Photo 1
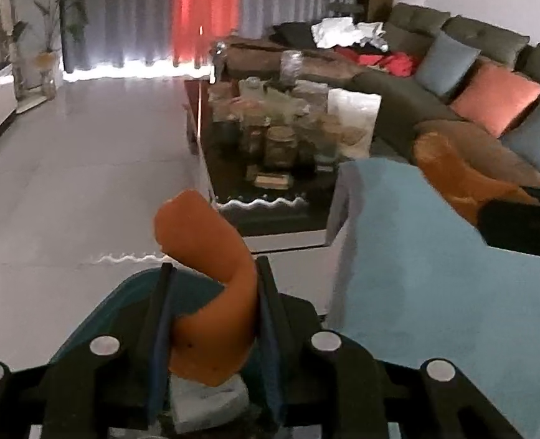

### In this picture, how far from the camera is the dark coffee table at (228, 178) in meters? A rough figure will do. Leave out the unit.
1.1

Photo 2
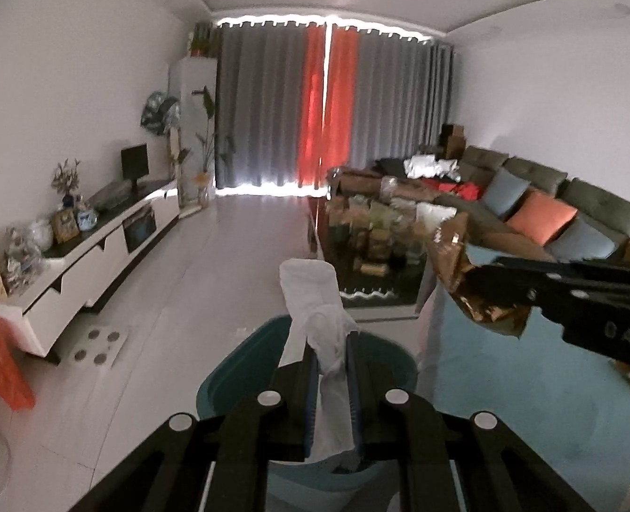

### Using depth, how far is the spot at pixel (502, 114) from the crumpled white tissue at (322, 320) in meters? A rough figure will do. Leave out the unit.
3.5

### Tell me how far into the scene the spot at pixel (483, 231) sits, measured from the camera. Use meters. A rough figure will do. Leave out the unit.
1.7

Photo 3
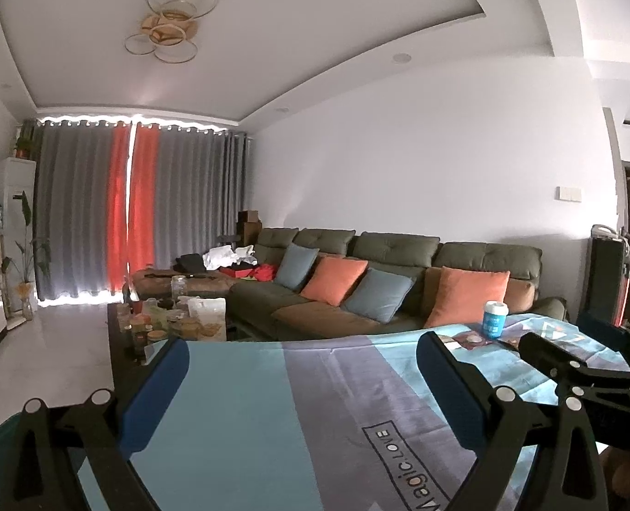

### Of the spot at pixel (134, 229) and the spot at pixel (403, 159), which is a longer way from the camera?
spot at pixel (134, 229)

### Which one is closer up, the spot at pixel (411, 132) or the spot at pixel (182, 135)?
spot at pixel (411, 132)

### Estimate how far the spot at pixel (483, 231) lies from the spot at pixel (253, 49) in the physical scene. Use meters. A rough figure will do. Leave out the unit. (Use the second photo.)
3.3

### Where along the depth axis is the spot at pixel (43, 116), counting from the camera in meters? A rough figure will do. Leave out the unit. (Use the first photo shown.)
2.4

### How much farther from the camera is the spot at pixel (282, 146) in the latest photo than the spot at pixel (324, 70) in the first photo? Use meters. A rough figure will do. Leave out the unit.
1.2

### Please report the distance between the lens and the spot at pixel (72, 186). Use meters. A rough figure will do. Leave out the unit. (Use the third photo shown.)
2.5

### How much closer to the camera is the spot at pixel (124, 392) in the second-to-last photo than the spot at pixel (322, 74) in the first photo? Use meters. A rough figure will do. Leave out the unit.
1.4

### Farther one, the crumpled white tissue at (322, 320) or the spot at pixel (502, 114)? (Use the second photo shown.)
spot at pixel (502, 114)

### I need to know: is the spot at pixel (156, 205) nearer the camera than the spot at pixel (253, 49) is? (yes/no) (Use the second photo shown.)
Yes.

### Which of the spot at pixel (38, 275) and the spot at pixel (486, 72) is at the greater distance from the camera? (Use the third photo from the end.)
spot at pixel (486, 72)

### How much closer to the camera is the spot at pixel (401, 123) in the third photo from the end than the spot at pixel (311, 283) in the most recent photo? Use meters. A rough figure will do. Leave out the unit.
0.3

